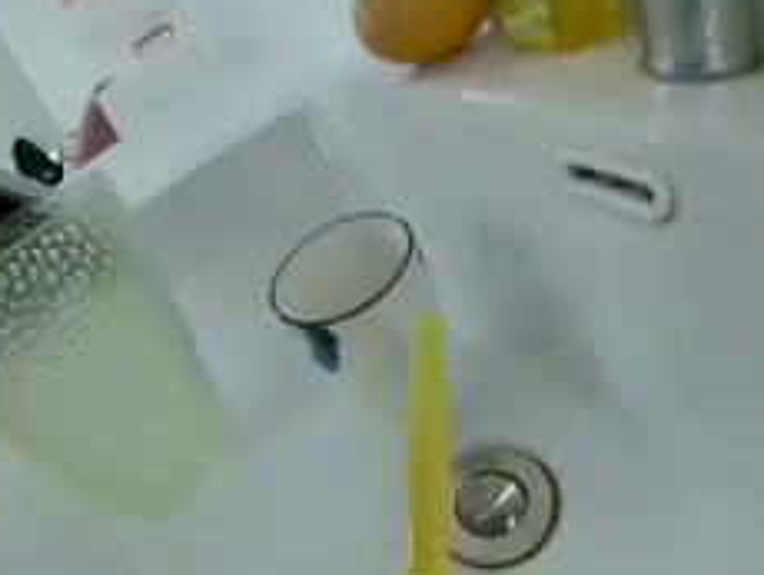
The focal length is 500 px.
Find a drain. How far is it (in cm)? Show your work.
Pixel: (506, 490)
Opposite edges: (504, 447), (504, 566)
Apparent span = 566 - 447 = 119 px
Physical span ≈ 5.7 cm
Distance = focal length * physical span / apparent span = 500 * 5.7 / 119 = 23.9 cm
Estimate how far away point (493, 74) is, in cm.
22.4
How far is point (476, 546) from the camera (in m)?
0.22
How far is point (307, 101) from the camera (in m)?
0.36
